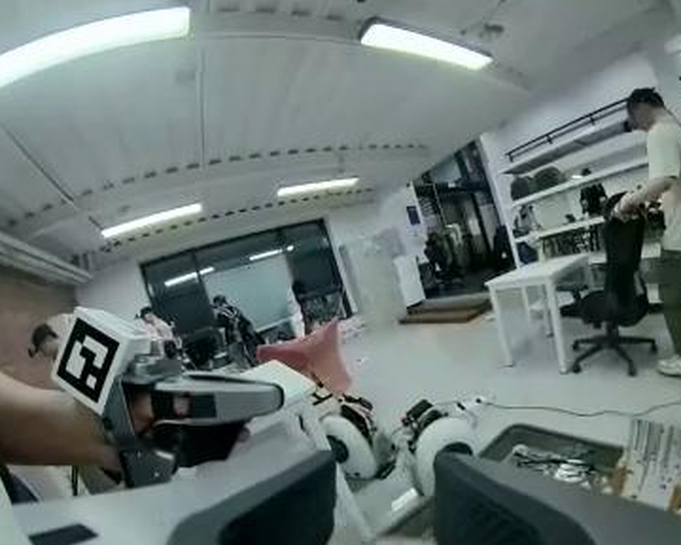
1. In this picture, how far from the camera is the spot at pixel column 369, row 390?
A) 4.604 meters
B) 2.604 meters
B)
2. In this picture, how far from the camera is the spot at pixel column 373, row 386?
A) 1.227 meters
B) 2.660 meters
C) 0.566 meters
B)
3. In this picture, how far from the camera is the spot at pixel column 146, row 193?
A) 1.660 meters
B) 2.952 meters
B)
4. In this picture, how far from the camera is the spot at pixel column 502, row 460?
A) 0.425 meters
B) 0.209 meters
A)
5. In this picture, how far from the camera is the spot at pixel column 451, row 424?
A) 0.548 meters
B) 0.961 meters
B)
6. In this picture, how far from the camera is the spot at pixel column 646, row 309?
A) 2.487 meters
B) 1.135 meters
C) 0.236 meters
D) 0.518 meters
B)
